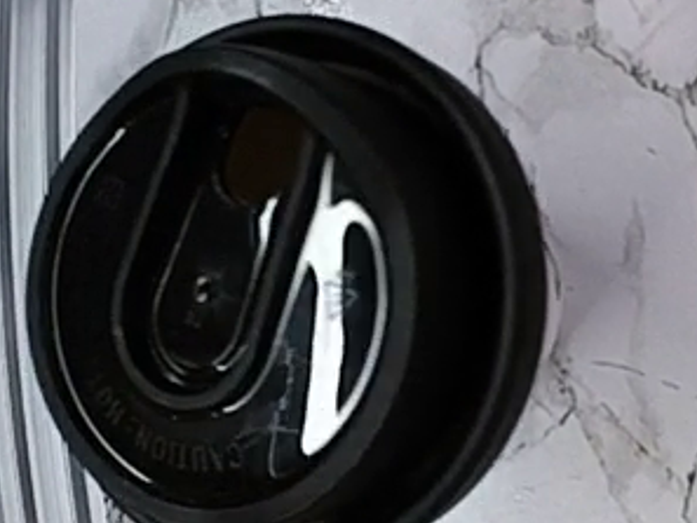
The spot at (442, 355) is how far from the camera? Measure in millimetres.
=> 100 millimetres
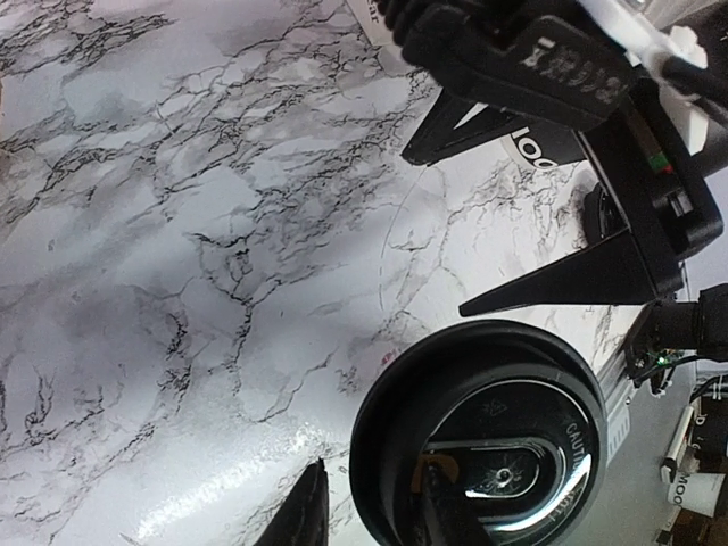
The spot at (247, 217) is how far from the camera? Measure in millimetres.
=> 188 millimetres
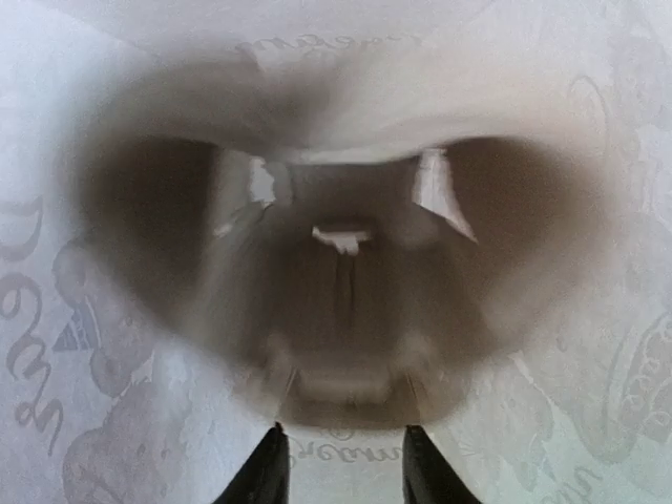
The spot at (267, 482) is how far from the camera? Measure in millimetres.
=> 68 millimetres
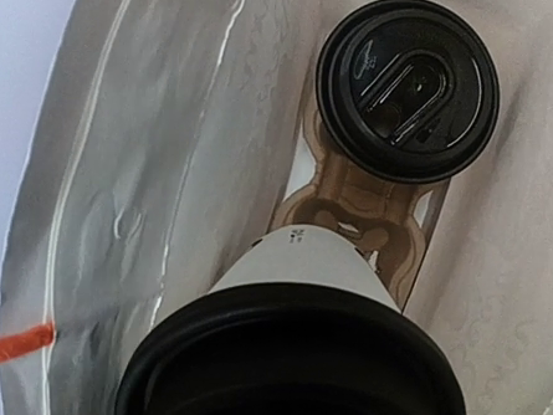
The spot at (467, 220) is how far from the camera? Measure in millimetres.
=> 277 millimetres
